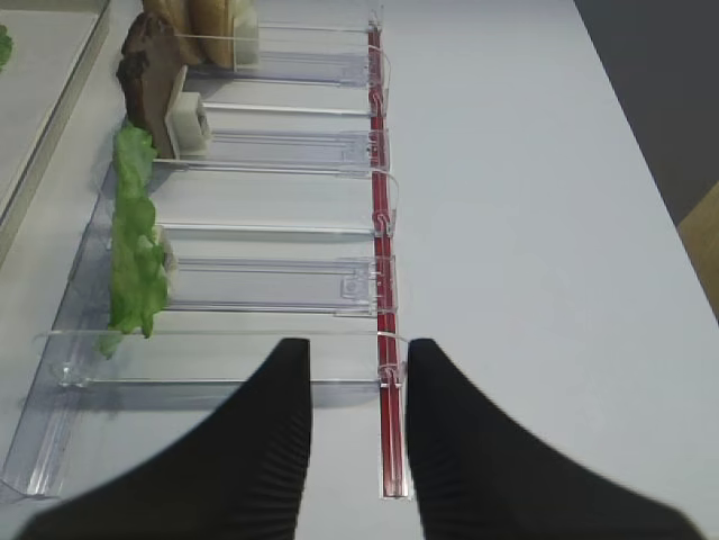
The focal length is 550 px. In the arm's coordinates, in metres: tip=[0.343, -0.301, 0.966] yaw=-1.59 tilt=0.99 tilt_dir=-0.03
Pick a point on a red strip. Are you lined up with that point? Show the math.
Red strip: at (382, 225)
Spot straight below the gripper: (351, 512)
Gap right in the image ≈ 0.018 m
Gap up in the image ≈ 0.174 m
Image right, in the arm's axes = (cos(yaw), sin(yaw)) = (cos(-1.59), sin(-1.59)) = (-0.019, -1.000)
Image up, in the arm's axes = (-sin(yaw), cos(yaw)) = (1.000, -0.019)
Move = gap right · image right + gap up · image up = 0.018 · (-0.019, -1.000) + 0.174 · (1.000, -0.019) = (0.174, -0.021) m
New position = tip + move = (0.343, -0.301) + (0.174, -0.021) = (0.517, -0.322) m
Length of the move = √(0.174² + (-0.021)²) = 0.175 m
Lined up (within 0.02 m)? 0.175 ≥ 0.02, so no
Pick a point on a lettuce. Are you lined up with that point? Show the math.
Lettuce: at (136, 241)
Spot straight below the gripper: (351, 512)
Gap right in the image ≈ -0.096 m
Gap up in the image ≈ 0.091 m
Image right, in the arm's axes = (cos(yaw), sin(yaw)) = (cos(-1.59), sin(-1.59)) = (-0.019, -1.000)
Image up, in the arm's axes = (-sin(yaw), cos(yaw)) = (1.000, -0.019)
Move = gap right · image right + gap up · image up = -0.096 · (-0.019, -1.000) + 0.091 · (1.000, -0.019) = (0.093, 0.094) m
New position = tip + move = (0.343, -0.301) + (0.093, 0.094) = (0.436, -0.207) m
Length of the move = √(0.093² + 0.094²) = 0.132 m
Lined up (within 0.02 m)? 0.132 ≥ 0.02, so no
